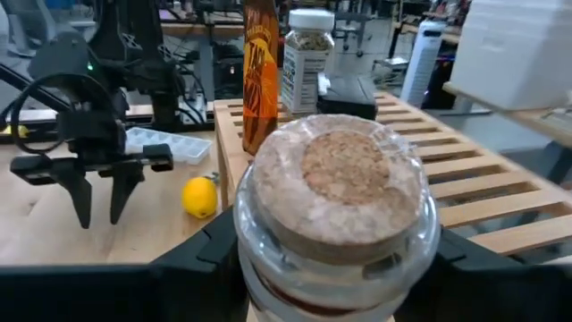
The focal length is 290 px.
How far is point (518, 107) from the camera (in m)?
0.90
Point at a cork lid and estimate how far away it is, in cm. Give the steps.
Position in the image: (340, 183)
Endpoints: (253, 169), (420, 208)
Apparent size = √((420 − 253)² + (208 − 169)²) = 171 px
True size ≈ 3.4 cm
Depth = focal length × true size / apparent size = 290 × 3.4 / 171 = 5.8 cm
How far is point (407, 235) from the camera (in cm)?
5.5
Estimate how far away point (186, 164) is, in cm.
53.9
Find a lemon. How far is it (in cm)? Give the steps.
Position in the image: (199, 199)
Endpoints: (199, 177), (199, 217)
Apparent size = 217 − 177 = 40 px
True size ≈ 5.7 cm
Depth = focal length × true size / apparent size = 290 × 5.7 / 40 = 41.3 cm
